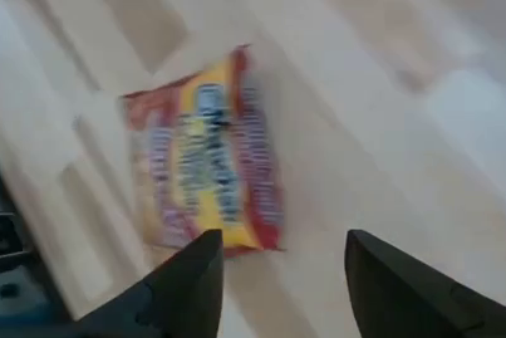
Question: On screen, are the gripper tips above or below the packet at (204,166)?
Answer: Below.

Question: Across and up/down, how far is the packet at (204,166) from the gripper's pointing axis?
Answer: 3.9 cm to the left, 2.6 cm down.

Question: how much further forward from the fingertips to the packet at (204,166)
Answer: About 14.2 cm.

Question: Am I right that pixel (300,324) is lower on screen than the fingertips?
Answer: Yes.

